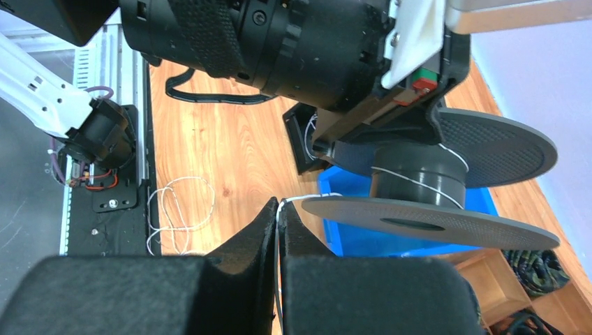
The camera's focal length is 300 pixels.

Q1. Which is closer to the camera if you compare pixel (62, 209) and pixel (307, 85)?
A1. Should be pixel (307, 85).

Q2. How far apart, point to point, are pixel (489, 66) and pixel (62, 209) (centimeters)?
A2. approx 88.6 centimetres

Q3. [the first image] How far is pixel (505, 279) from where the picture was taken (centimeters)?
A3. The depth is 48.3 centimetres.

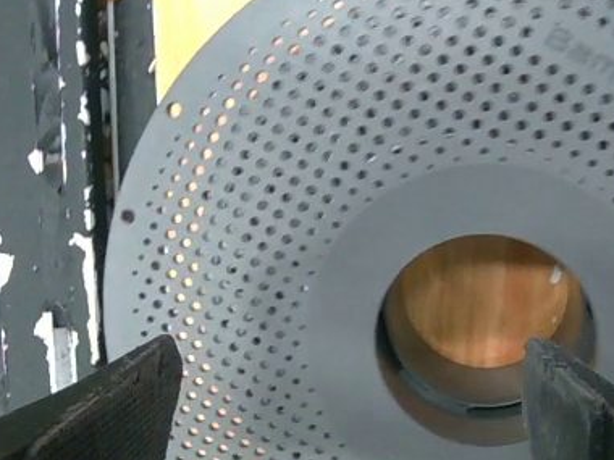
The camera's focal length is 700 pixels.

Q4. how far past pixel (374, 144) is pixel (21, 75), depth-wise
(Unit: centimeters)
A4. I'd say 9.6 centimetres.

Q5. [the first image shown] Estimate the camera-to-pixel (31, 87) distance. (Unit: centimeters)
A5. Depth: 33.3 centimetres.

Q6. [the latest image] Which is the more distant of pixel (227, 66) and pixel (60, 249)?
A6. Pixel (60, 249) is further away.

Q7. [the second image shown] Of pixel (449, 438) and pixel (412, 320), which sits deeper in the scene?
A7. Pixel (412, 320) sits farther back.

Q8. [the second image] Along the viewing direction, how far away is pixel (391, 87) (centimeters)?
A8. Close to 16.2 centimetres.

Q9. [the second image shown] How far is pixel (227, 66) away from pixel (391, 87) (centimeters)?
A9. Around 4.0 centimetres, point to point.

